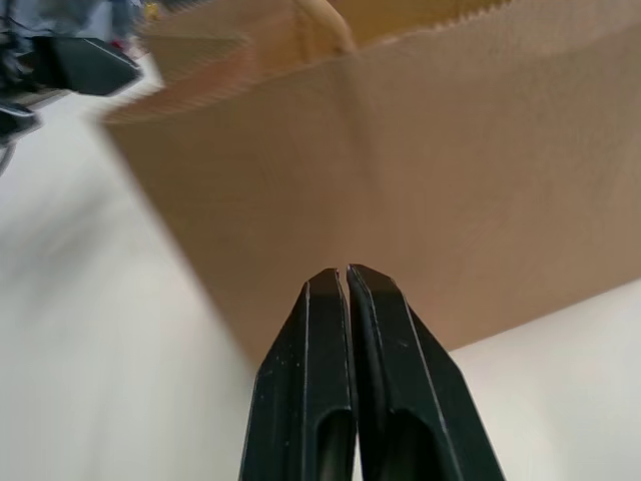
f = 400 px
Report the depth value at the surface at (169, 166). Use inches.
About 3.6 in.

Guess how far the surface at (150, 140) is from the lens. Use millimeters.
That's 87 mm.

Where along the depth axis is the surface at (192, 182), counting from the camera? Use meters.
The camera is 0.094 m from the surface at (192, 182).

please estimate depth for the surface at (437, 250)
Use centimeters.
Estimated at 11.9 cm.

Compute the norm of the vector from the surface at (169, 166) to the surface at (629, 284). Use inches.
It's about 7.3 in.

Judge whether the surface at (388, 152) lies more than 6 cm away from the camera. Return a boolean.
True

